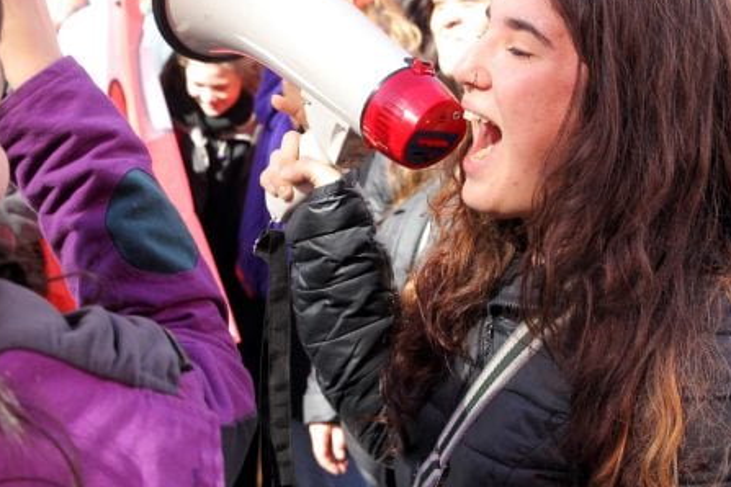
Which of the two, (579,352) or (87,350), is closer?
(87,350)

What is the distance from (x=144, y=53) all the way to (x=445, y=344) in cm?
227

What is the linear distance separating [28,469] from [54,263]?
0.56 metres

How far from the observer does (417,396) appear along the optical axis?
71.3 inches

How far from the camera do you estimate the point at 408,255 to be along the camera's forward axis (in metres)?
2.67

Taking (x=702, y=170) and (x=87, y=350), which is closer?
(x=87, y=350)

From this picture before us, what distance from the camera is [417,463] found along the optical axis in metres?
1.83

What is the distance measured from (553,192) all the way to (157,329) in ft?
2.47

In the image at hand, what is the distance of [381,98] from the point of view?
1.82 metres

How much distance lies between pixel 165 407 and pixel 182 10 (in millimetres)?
1149

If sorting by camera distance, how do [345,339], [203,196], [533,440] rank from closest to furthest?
[533,440] → [345,339] → [203,196]

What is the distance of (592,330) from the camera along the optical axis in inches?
59.2

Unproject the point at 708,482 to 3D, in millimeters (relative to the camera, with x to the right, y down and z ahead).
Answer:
(374, 261, 1408)

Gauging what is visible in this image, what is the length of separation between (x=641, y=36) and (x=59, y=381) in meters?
0.97

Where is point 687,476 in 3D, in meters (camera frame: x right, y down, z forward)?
(0.35, 0.26, 1.42)

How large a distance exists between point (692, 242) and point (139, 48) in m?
2.48

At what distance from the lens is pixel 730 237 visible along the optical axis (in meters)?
1.62

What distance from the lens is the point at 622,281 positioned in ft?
5.04

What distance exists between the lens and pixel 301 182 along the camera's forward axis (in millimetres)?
2122

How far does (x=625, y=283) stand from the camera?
154cm

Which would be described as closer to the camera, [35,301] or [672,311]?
[35,301]

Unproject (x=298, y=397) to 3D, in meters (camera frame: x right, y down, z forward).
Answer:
(-0.18, 0.42, 3.40)

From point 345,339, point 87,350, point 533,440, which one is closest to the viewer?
point 87,350
